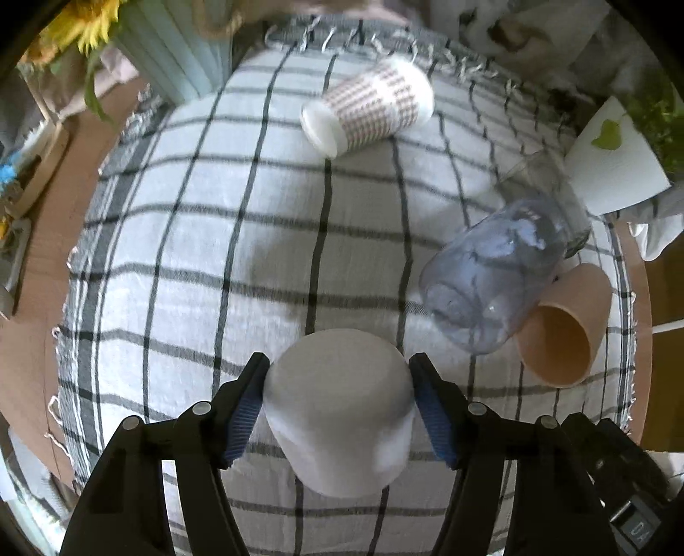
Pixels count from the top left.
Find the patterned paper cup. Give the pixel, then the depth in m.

(367, 111), 0.16 meters

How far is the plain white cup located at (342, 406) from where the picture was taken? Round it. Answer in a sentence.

Relative to the camera, the plain white cup located at (342, 406) sits at a depth of 0.09 meters.

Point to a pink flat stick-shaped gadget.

I don't see a pink flat stick-shaped gadget.

